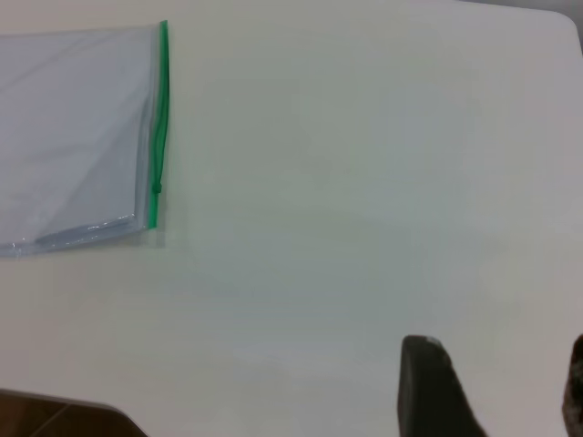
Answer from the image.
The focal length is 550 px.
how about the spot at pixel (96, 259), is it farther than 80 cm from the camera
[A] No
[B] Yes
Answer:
A
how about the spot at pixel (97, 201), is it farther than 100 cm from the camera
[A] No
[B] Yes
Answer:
A
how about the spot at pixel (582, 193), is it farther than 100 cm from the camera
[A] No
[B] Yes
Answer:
A
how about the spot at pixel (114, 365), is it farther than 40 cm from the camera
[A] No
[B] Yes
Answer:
B
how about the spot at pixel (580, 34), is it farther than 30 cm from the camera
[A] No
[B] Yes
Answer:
B
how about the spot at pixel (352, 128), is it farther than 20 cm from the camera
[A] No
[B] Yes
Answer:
B
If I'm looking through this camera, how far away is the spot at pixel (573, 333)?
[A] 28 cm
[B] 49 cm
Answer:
B
